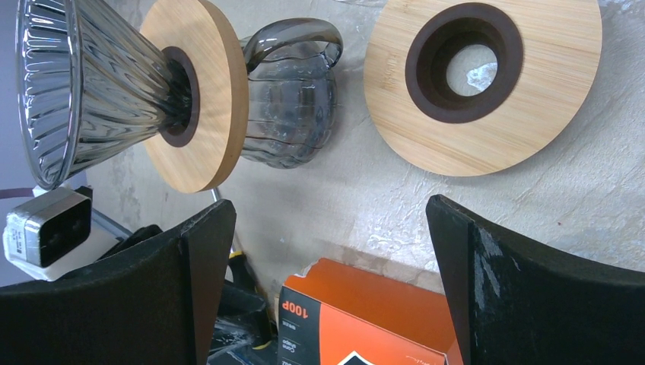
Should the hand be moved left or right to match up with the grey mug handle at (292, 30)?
left

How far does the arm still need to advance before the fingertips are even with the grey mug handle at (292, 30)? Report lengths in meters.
0.106

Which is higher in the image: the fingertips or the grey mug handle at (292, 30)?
the grey mug handle at (292, 30)

